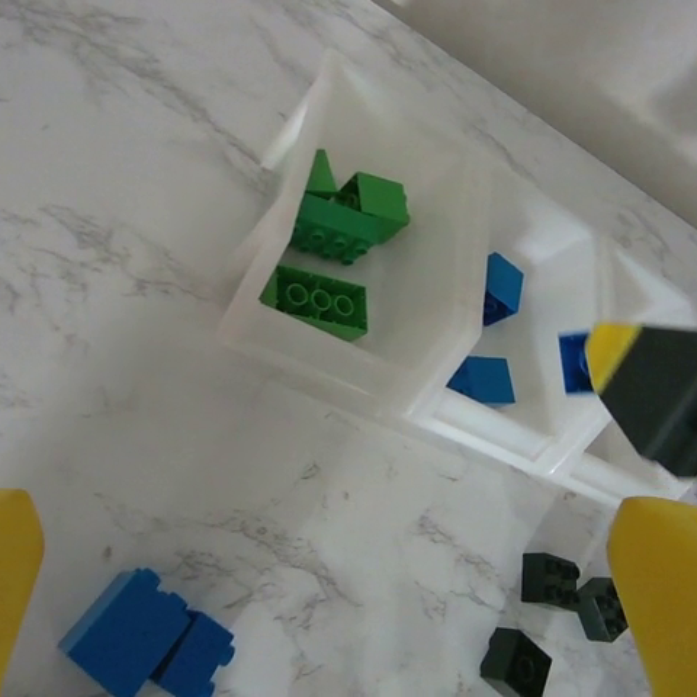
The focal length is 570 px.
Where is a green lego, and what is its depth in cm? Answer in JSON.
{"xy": [331, 231], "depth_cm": 35.1}
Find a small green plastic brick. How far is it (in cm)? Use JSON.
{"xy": [323, 185], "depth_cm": 35.6}
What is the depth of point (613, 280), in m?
0.41
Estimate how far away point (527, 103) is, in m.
0.59
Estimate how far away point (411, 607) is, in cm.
33.2
